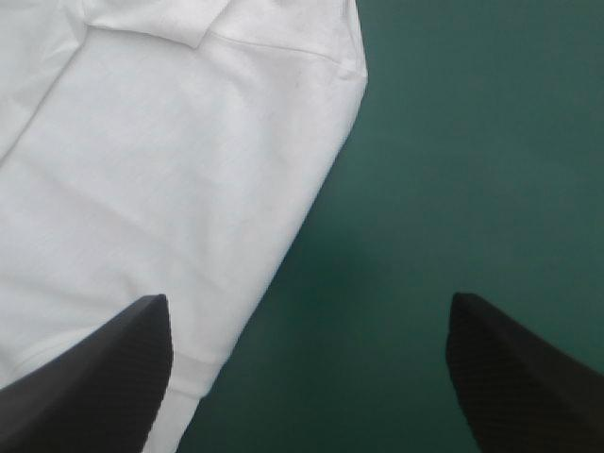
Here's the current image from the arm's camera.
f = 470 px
Gripper pointing at the white short-sleeved fabric T-shirt at [175, 131] with under 5 cm of offset from its axis? True or false?
False

Which way must you shift to be aligned with the sleeve at [181, 21]: left or right? Tell me briefly.
Going by the photo, left.

the depth at the white short-sleeved fabric T-shirt at [175, 131]? Tell me briefly.
26.7 cm or so.

I need the approach-axis distance from the fingertips to the sleeve at [181, 21]. Tell me briefly.
Looks like 18.7 cm.

vertical gripper-frame offset to the sleeve at [181, 21]? Tell me briefly.
Go 7.6 cm up.

